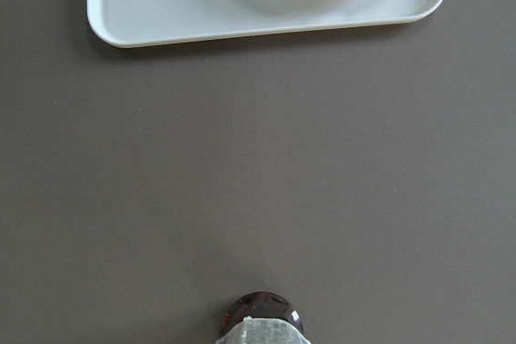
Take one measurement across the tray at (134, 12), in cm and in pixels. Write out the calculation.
Physical span ≈ 29.4 cm
Edges: (88, 11), (432, 11)
Span in the image = 432 - 88 = 344 px
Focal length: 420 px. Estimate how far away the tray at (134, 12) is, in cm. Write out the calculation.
Distance from the camera = focal length * physical span / span in the image = 420 * 29.4 / 344 = 35.9 cm
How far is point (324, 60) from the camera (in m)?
0.36
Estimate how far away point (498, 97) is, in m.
0.35
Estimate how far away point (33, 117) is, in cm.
37.3
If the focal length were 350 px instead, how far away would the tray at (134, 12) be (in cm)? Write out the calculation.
Distance from the camera = focal length * physical span / span in the image = 350 * 29.4 / 344 = 29.9 cm
